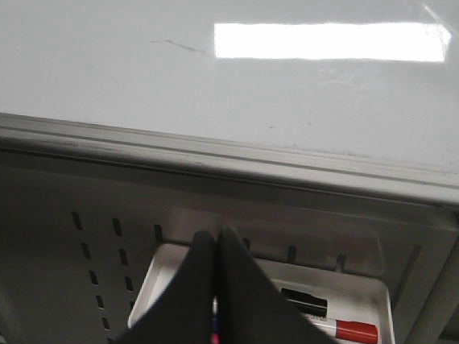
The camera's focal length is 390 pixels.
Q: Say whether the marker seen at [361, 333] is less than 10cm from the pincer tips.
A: Nope
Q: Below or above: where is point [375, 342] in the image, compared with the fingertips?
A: Below
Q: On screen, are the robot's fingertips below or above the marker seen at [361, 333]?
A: Above
